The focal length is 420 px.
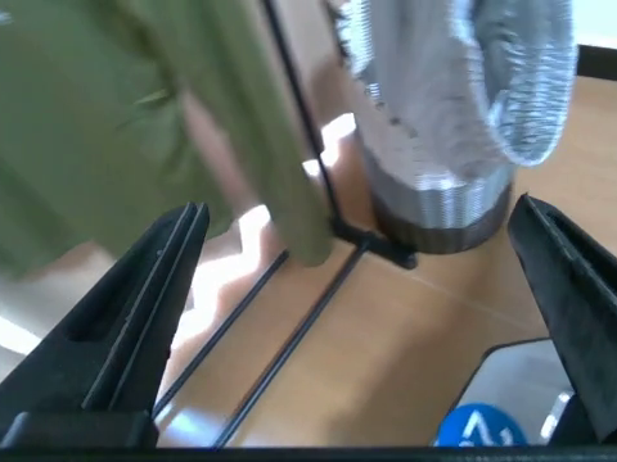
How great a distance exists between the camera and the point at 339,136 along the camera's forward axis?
46.63 inches

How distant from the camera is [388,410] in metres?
0.77

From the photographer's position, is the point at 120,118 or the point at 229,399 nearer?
the point at 120,118

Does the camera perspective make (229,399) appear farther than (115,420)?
Yes

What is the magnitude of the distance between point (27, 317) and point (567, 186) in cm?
110.7

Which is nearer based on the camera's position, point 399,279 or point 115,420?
point 115,420

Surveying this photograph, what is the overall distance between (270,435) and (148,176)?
545 millimetres

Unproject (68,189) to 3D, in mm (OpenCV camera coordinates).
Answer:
(-275, -48, 493)

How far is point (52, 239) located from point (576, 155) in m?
1.11

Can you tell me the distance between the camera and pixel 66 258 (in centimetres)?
69.5

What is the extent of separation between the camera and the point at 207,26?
1.166ft

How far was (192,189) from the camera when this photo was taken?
0.52 m

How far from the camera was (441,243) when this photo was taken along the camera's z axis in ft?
2.81

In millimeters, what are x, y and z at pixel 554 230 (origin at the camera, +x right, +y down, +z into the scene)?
(82, 0, 137)

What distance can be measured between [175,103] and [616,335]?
42.7cm

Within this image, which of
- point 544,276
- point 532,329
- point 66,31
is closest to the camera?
point 544,276

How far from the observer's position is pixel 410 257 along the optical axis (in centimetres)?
91.6

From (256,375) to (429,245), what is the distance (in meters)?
0.44

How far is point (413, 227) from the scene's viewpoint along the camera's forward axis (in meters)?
0.82

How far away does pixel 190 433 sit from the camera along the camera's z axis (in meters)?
0.82

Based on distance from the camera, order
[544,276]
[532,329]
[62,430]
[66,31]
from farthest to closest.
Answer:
[532,329], [66,31], [544,276], [62,430]

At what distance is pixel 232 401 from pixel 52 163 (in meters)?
0.56

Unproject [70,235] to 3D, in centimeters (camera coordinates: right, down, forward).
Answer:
(-32.8, 0.6, 59.2)
